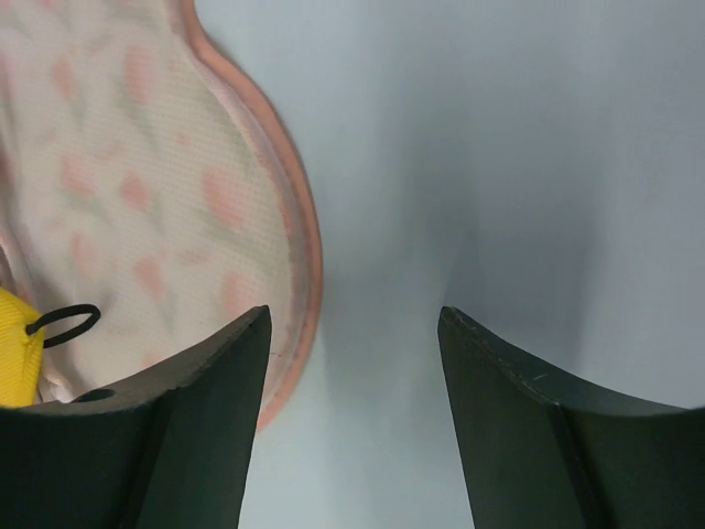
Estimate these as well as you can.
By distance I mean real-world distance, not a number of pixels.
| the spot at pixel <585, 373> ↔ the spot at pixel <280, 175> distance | 12.8 cm |
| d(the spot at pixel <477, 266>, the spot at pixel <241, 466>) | 9.6 cm |
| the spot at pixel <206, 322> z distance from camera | 20.2 cm |
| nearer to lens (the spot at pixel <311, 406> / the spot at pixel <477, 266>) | The spot at pixel <477, 266> |
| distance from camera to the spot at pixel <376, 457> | 17.2 cm |
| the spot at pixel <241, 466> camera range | 11.6 cm |
